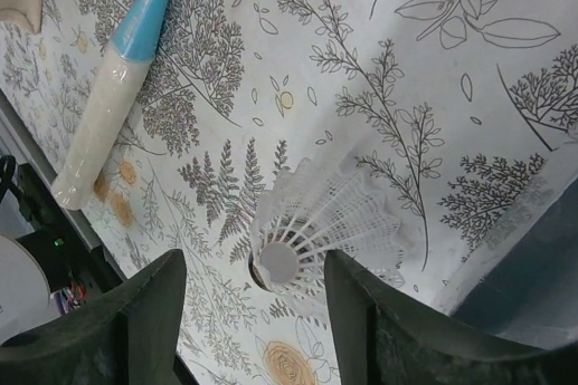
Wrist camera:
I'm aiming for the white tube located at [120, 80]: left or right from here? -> left
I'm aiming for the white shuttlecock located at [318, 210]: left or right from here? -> right
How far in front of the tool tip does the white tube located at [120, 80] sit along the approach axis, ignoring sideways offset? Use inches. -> 5
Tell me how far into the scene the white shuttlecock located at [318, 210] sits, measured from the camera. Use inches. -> 8
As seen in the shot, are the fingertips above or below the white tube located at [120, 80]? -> below
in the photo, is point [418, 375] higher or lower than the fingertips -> lower
